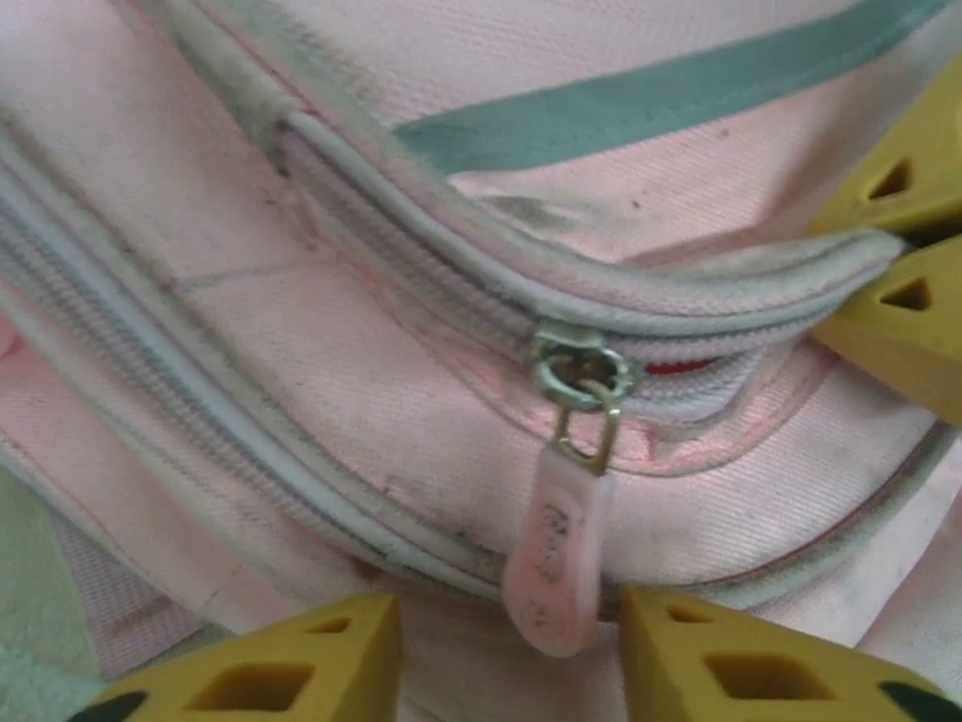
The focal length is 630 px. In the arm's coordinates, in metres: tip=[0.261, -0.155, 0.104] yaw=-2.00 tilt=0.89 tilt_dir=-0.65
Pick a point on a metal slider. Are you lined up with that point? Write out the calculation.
Metal slider: at (577, 369)
Going straight down, the gripper lands at: (504, 614)
Gap right in the image ≈ 0.001 m
Gap up in the image ≈ 0.028 m
Image right, in the arm's axes = (cos(yaw), sin(yaw)) = (cos(-2.00), sin(-2.00)) = (-0.416, -0.909)
Image up, in the arm's axes = (-sin(yaw), cos(yaw)) = (0.909, -0.416)
Move = gap right × image right + gap up × image up = 0.001 × (-0.416, -0.909) + 0.028 × (0.909, -0.416) = (0.025, -0.013) m
Goal = tip + move = (0.261, -0.155) + (0.025, -0.013) = (0.286, -0.168) m
Distance to move = √(0.025² + (-0.013)²) = 0.028 m
Lined up (within 0.02 m)? 0.028 ≥ 0.02, so no
